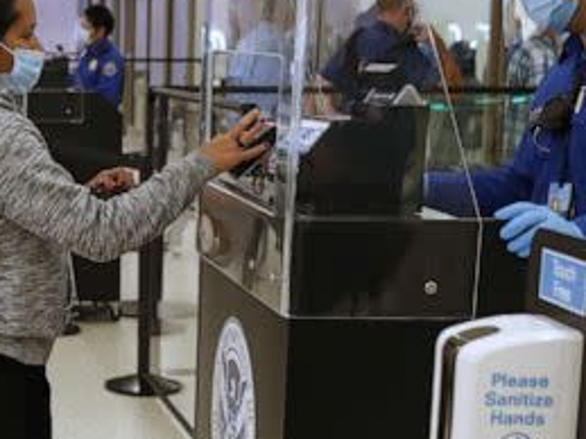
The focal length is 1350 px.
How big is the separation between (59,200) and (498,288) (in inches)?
28.0

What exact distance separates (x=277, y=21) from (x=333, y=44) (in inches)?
5.1

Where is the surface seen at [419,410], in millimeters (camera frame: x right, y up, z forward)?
(201, -306, 2190)

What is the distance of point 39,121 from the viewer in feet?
20.8

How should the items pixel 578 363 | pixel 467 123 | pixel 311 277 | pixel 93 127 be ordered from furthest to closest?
pixel 93 127
pixel 467 123
pixel 311 277
pixel 578 363

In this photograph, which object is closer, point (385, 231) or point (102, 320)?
point (385, 231)

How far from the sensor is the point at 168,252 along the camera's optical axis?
27.5 ft

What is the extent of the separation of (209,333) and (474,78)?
4544 mm

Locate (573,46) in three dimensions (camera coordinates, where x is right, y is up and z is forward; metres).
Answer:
(0.47, 0.29, 2.33)

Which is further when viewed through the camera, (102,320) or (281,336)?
(102,320)

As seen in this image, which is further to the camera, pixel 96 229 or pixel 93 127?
pixel 93 127

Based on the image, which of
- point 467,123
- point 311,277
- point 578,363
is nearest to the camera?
point 578,363

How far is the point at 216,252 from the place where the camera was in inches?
98.3

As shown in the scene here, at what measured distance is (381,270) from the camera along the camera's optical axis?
6.90 ft

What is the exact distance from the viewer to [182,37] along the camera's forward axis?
699 inches

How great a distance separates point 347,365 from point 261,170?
41cm

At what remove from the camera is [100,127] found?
6.50 m

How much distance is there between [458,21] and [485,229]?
517 centimetres

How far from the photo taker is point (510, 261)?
7.18 ft

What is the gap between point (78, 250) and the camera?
2.15m

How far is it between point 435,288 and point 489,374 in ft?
2.46

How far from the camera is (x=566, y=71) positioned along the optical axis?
233 centimetres

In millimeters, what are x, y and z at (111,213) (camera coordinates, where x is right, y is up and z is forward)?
(-291, 9, 2162)
